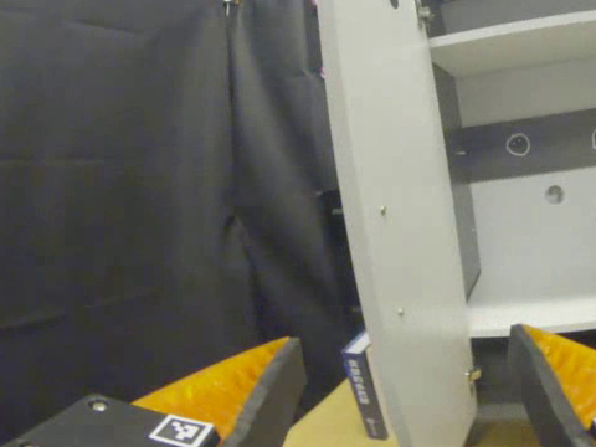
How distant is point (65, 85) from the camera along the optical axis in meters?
0.921

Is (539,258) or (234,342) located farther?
(234,342)

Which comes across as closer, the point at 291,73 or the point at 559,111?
the point at 559,111

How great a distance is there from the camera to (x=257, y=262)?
3.750ft

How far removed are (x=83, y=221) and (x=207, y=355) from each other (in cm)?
56.2

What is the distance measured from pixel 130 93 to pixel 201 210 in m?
0.452

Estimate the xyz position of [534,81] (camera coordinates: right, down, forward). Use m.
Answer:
(0.408, -0.273, 0.559)

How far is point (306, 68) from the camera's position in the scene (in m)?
0.986

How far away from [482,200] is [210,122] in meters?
0.810

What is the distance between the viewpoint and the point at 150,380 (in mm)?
1006

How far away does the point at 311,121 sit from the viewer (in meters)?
0.986

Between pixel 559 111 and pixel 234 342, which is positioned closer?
pixel 559 111

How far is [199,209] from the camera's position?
3.742 feet

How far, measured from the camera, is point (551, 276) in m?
0.631

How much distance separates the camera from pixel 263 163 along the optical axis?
107.0 cm

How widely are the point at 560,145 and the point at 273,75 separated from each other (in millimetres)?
783

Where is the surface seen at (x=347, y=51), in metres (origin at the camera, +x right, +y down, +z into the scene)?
(0.032, -0.143, 0.266)

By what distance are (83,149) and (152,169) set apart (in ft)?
0.746

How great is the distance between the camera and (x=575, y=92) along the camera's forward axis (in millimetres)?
523

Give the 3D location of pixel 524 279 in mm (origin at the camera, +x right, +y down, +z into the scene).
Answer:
(411, 140, 656)

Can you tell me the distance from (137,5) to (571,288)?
58.89 inches
